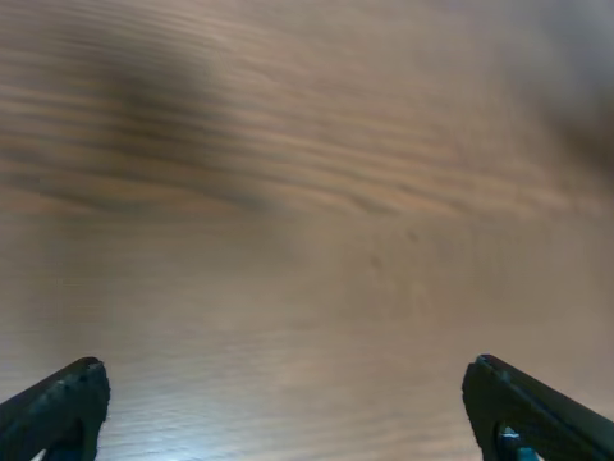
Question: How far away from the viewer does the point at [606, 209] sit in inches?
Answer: Maybe 16.8 inches.

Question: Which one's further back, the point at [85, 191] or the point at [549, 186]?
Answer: It's the point at [549, 186].

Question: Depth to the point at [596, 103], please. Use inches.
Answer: It's 17.9 inches away.

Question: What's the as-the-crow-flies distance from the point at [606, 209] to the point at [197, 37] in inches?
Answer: Just about 16.4 inches.

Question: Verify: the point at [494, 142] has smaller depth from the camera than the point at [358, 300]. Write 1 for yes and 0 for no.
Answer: 0

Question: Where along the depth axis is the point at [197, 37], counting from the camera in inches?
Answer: 10.8 inches from the camera.

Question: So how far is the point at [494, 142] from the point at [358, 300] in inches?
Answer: It comes to 7.9 inches.

